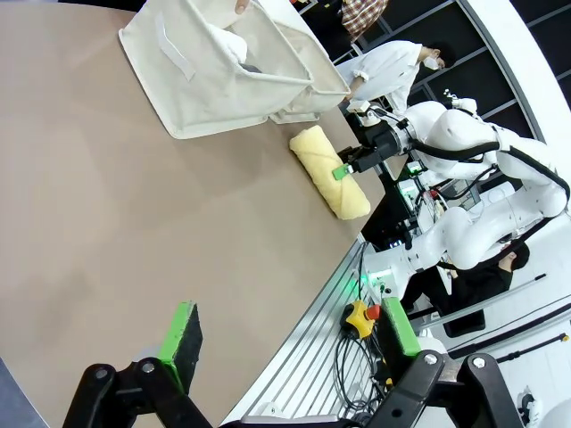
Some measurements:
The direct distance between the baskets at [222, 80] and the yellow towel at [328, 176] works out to three hundred sixty-nine millimetres.
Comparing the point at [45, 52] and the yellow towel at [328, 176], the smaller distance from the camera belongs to the point at [45, 52].
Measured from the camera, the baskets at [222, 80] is three hundred sixty-two millimetres away.
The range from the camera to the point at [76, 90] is three hundred thirteen millimetres.
